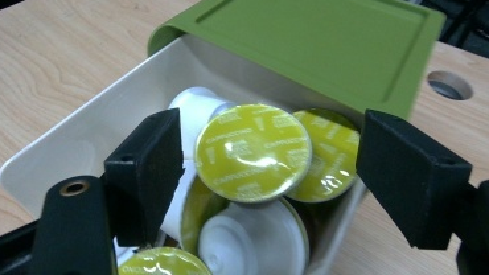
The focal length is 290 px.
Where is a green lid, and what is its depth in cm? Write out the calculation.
Pixel: (344, 39)
Endpoints: (199, 3), (424, 67)
Size in the image = sqrt((424 - 199)**2 + (67 - 3)**2) = 234 px
True size ~ 13.6 cm
Depth = focal length * true size / size in the image = 290 * 13.6 / 234 = 16.9 cm
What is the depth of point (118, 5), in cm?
42.0
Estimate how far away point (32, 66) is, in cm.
33.1
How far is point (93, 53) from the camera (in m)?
0.348
